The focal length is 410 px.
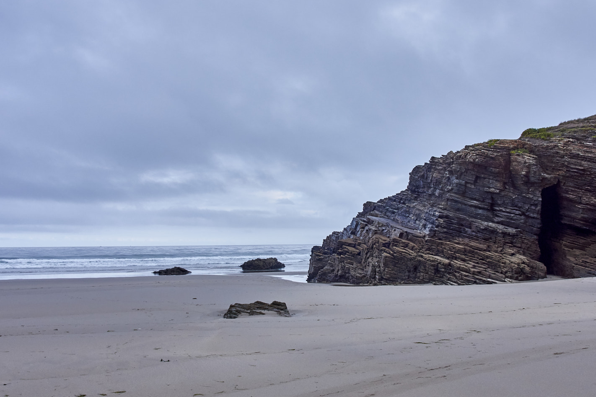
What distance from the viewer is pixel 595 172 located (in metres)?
21.1

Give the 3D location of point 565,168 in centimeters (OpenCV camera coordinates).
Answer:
(1466, -166, 2214)

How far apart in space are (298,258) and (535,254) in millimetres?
44817

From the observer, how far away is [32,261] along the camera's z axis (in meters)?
51.1

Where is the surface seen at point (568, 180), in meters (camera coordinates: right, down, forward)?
(14.69, -0.98, 21.91)

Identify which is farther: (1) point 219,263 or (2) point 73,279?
(1) point 219,263

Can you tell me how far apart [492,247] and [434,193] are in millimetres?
5393

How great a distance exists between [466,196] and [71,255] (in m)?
72.9

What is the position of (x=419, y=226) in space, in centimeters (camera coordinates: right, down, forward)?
(742, 170, 2498)

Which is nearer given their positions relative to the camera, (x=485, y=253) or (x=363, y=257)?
(x=485, y=253)

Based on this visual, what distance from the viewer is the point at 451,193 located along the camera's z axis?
23.9 meters

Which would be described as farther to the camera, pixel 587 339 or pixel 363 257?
pixel 363 257

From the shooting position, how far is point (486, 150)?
2358 cm

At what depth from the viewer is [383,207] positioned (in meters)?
31.5

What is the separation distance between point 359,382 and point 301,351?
6.16ft

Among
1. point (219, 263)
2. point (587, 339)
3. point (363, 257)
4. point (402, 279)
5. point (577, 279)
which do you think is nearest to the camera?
point (587, 339)

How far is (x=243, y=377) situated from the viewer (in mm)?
5210

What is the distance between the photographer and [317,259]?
99.9 feet

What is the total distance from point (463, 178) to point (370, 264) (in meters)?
7.32

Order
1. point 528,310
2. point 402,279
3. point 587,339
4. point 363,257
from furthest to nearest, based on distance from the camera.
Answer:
point 363,257 > point 402,279 > point 528,310 > point 587,339

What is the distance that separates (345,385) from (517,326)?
5375mm

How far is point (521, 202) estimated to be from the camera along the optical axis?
22.4 metres

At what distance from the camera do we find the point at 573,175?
21792mm
